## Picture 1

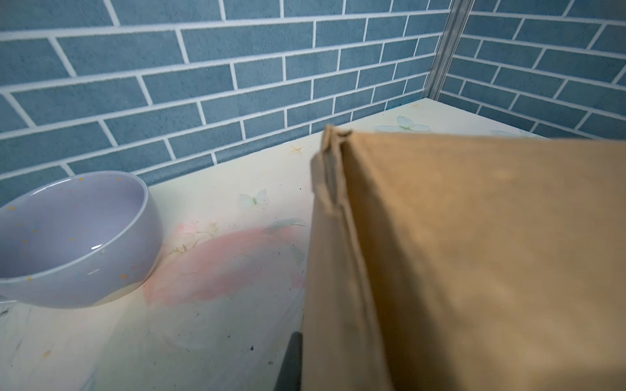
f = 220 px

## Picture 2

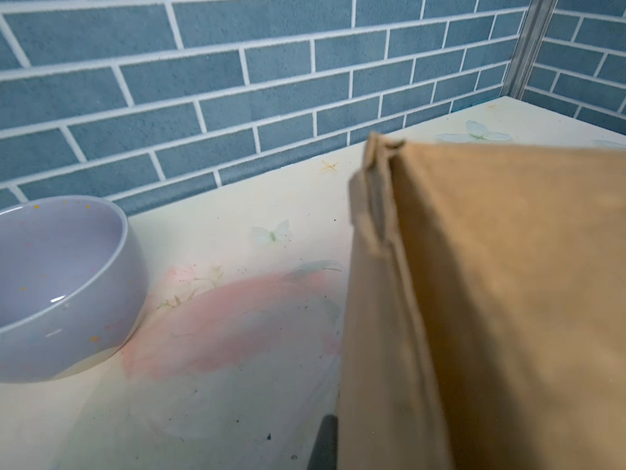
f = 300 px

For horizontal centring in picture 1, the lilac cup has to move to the right.
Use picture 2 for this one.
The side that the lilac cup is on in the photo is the left.
